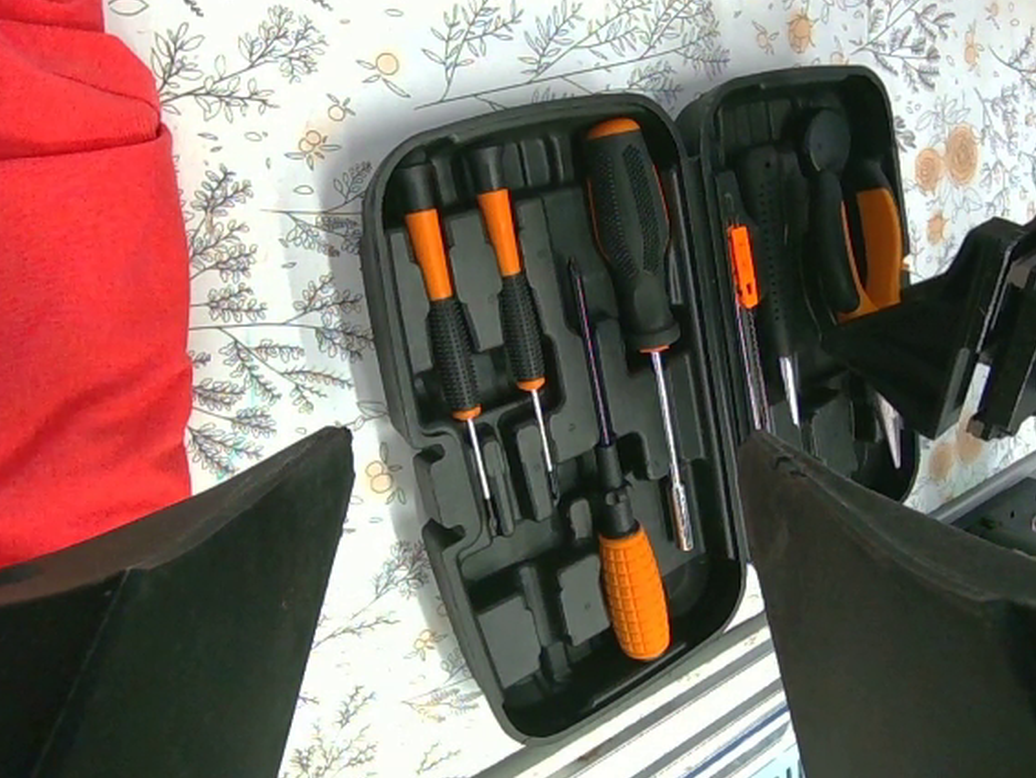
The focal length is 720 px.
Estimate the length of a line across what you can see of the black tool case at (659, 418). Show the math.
True span: about 25.1 cm
Edge pixels: (613, 94), (692, 650)
Span in the image = sqrt((692 - 613)^2 + (650 - 94)^2) = 562 px
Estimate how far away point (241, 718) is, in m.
0.10
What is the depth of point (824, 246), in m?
0.36
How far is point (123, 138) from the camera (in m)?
0.20
